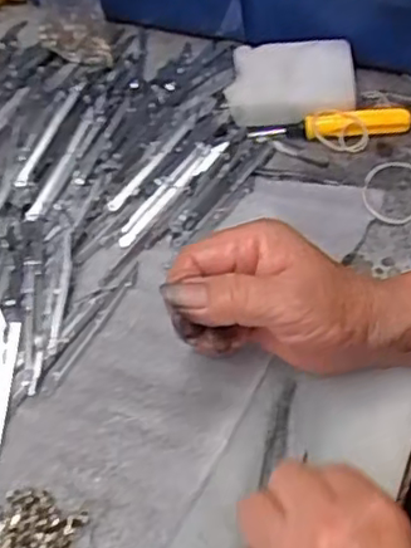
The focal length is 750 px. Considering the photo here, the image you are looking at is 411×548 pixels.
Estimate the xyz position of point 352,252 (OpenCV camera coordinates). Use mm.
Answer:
(86, -13, 431)

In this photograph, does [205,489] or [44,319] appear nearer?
[205,489]

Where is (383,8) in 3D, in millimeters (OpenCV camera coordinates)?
(113, -166, 472)

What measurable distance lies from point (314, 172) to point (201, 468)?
0.683ft

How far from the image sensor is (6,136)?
19.35 inches

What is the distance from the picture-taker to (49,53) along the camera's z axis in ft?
1.884

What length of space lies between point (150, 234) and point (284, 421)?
0.147 meters

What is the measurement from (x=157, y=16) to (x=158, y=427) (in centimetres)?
33.6

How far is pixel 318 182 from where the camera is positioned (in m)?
0.469

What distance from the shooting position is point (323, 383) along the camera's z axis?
38.1 centimetres

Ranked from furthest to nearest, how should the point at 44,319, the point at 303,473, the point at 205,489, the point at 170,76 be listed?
the point at 170,76
the point at 44,319
the point at 205,489
the point at 303,473

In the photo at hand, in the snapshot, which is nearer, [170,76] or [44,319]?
[44,319]

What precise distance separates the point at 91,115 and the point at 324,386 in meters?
0.235

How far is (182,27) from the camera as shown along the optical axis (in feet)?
1.907

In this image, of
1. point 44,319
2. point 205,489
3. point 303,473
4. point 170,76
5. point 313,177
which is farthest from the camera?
point 170,76

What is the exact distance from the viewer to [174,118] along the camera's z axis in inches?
19.75

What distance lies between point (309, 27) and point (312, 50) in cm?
1.5

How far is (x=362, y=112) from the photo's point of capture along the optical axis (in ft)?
1.581

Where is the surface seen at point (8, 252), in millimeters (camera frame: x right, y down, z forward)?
(-113, -12, 450)

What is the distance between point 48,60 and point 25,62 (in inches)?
0.69

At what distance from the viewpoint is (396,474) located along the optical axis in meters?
0.357

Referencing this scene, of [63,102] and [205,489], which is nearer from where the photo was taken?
[205,489]

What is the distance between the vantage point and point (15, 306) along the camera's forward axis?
428mm
